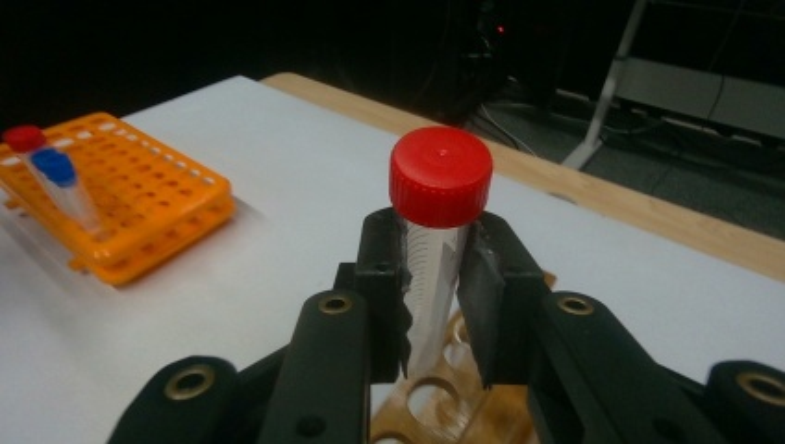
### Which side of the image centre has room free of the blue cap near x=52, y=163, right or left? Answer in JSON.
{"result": "right"}

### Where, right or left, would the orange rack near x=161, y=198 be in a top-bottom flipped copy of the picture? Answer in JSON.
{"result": "left"}

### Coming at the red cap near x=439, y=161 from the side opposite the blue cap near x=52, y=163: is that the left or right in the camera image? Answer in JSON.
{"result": "right"}

